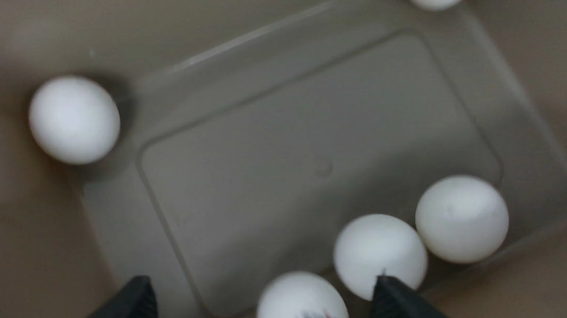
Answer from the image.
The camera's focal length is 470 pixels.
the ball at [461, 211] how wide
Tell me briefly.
Looks like 3.8 cm.

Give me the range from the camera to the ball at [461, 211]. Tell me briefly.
The ball at [461, 211] sits about 20.3 cm away.

